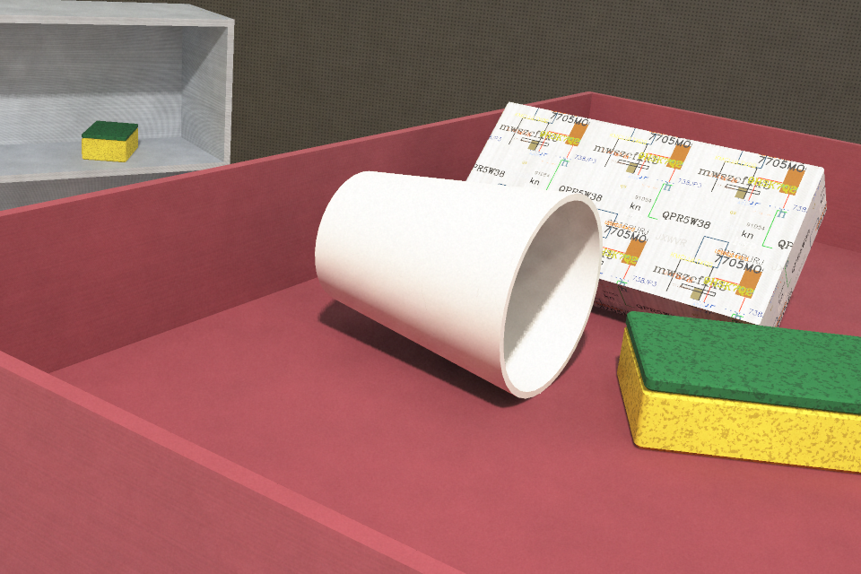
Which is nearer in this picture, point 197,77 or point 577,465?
point 577,465

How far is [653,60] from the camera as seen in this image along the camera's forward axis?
10.373 ft

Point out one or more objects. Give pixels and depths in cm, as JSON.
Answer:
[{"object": "cup", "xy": [466, 270], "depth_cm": 42.5}]

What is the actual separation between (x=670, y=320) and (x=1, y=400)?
11.59 inches

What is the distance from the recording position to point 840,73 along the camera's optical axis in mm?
3078

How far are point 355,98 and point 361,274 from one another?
2971mm

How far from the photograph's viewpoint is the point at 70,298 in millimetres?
438

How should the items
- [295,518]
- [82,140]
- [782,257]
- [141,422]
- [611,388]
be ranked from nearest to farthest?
[295,518]
[141,422]
[611,388]
[782,257]
[82,140]

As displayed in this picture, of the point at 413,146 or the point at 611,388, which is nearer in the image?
the point at 611,388

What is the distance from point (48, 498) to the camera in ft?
0.932

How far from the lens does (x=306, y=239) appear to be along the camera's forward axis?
560mm

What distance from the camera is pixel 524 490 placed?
0.388 m

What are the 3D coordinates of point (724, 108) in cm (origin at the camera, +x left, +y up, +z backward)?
(-88.4, 53.8, -316.9)

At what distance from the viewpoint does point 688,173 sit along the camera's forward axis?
0.550 metres

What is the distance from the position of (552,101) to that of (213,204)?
1.108ft

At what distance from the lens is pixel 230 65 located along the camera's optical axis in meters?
1.689

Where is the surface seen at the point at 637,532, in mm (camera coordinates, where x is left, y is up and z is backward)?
(-72, -86, -368)

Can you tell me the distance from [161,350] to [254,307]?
6.8 centimetres
